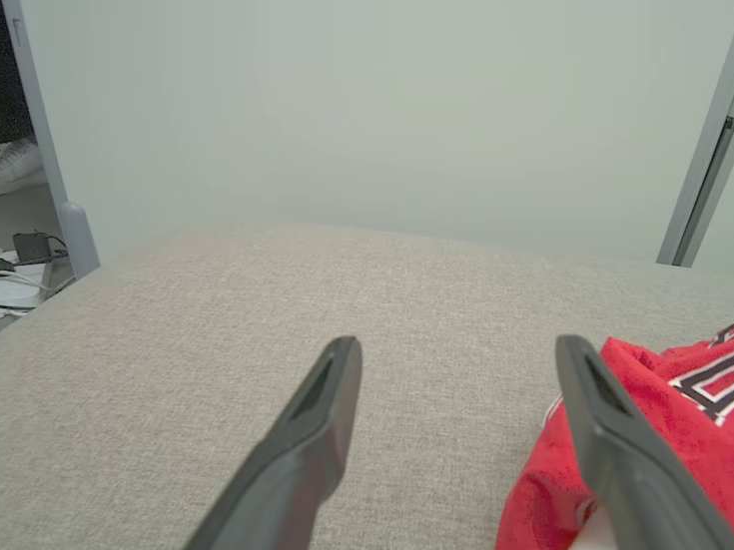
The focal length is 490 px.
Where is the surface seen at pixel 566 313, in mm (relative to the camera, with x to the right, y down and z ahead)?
(145, 29, 343)

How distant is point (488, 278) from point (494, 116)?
0.376m

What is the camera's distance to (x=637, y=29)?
593 mm

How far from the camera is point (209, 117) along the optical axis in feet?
2.534

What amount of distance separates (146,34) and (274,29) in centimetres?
17.7

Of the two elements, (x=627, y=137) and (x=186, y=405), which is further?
(x=627, y=137)

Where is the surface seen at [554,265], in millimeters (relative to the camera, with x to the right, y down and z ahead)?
(169, -8, 430)

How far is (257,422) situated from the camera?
0.258 m

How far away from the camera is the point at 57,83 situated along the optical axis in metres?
0.793

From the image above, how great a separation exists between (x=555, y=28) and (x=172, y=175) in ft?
1.975

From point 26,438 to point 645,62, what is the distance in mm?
730

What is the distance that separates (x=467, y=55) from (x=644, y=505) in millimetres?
687

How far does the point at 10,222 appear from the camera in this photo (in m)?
1.508

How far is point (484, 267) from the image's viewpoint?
42.2 centimetres

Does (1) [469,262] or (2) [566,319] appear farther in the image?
(1) [469,262]

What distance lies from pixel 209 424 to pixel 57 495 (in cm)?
6.4

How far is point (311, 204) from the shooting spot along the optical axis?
0.806 metres

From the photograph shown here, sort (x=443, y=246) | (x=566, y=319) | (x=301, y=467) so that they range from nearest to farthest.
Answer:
(x=301, y=467) → (x=566, y=319) → (x=443, y=246)

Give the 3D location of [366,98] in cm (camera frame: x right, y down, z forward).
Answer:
(0.0, -24.7, 71.3)

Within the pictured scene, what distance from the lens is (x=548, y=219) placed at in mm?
736

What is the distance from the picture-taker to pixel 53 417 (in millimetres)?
273

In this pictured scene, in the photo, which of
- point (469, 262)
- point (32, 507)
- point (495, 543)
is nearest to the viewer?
point (495, 543)

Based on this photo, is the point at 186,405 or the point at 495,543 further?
the point at 186,405
